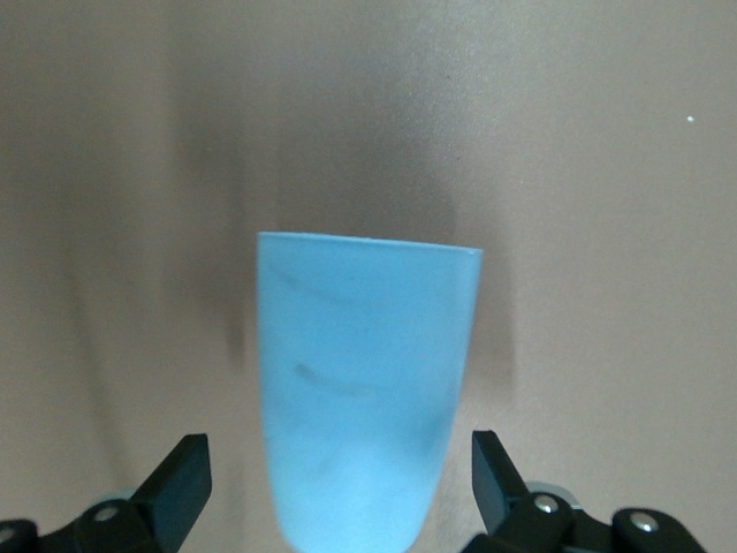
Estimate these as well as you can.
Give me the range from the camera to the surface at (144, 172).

7.8in

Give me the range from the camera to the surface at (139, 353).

7.8in

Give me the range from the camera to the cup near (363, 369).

5.7in

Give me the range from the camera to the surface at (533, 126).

7.2in

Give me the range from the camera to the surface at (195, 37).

7.6in

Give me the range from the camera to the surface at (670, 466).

7.3in

